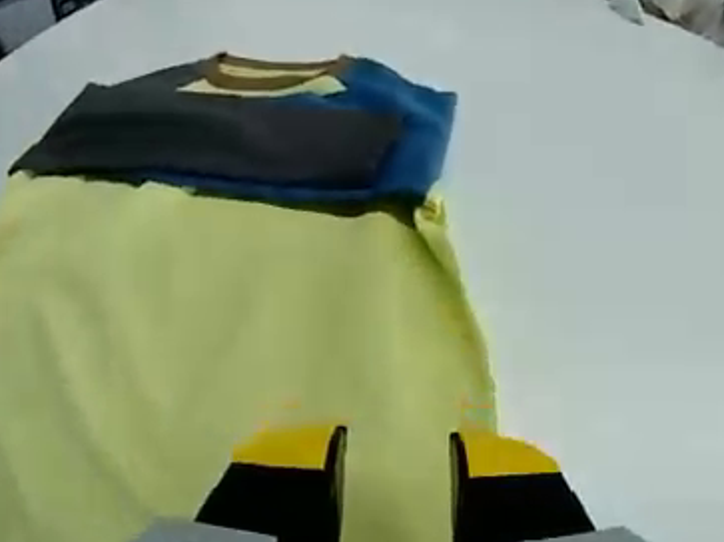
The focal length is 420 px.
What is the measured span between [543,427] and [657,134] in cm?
32.5

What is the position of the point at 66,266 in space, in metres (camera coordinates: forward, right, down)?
(0.196, -0.168, 0.001)

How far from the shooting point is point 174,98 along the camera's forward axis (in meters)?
0.301

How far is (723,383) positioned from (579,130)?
0.231 m

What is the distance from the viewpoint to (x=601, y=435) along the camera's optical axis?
150 mm

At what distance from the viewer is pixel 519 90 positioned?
1.114 ft

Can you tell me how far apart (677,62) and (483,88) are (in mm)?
483

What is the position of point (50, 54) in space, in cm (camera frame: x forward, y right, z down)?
(42.6, -46.2, -29.8)

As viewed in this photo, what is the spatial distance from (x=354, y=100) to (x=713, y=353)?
29.7 cm

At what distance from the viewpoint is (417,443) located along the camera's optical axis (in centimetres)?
15.0

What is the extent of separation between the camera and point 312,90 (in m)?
0.310

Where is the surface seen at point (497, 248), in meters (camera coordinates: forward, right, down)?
(0.216, 0.072, -0.012)

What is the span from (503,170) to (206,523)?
256mm

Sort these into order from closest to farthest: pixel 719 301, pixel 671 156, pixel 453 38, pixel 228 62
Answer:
pixel 719 301
pixel 671 156
pixel 228 62
pixel 453 38

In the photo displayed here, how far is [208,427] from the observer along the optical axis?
5.97 inches

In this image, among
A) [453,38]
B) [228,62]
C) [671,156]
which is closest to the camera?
[671,156]

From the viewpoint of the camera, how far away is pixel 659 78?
419 mm

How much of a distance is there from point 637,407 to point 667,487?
0.043 m

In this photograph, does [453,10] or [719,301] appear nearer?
[719,301]

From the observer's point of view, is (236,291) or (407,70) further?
(407,70)

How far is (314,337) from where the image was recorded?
0.589ft

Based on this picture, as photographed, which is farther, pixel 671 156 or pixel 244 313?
pixel 671 156

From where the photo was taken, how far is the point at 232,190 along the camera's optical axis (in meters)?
0.234
